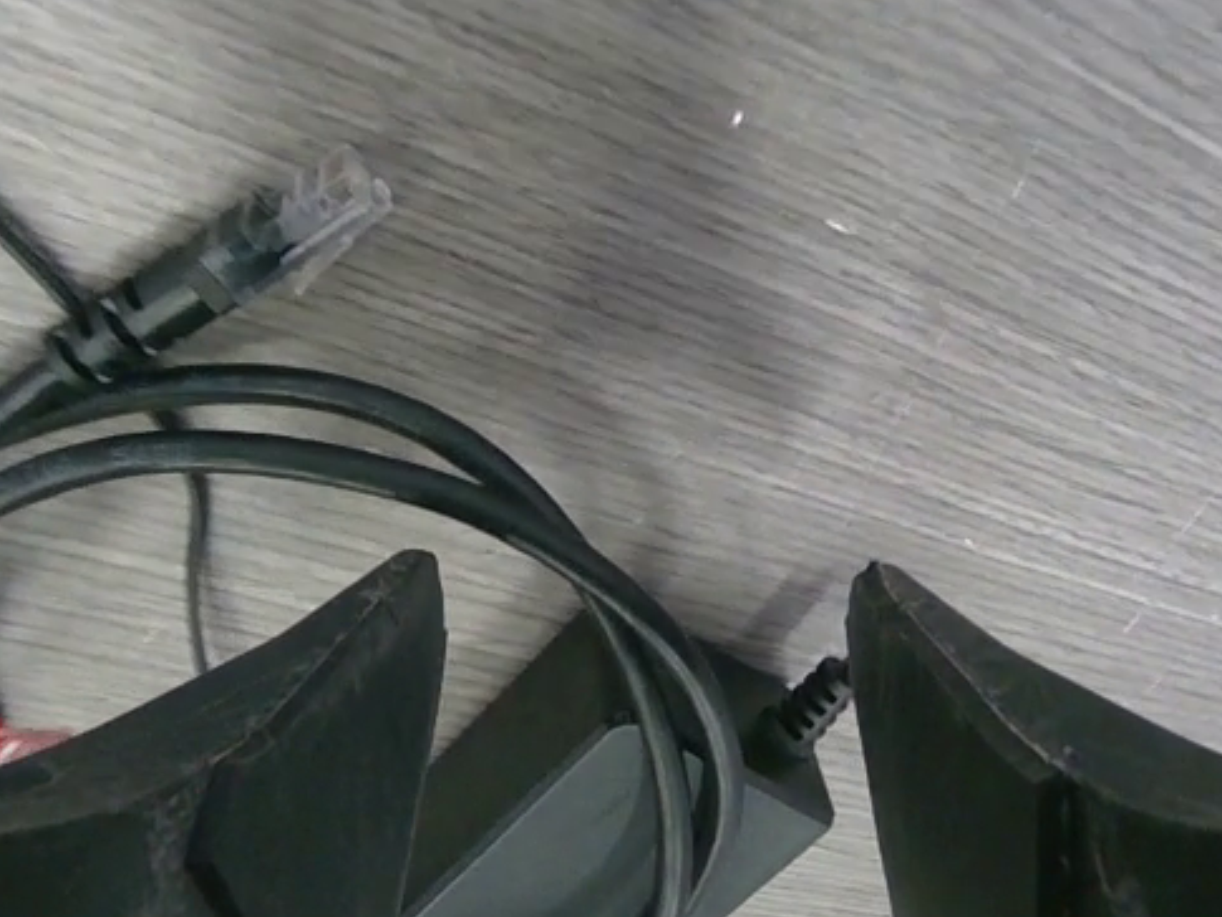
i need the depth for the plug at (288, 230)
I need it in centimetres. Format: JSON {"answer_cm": 13.2}
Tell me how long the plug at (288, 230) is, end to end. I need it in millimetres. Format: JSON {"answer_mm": 47}
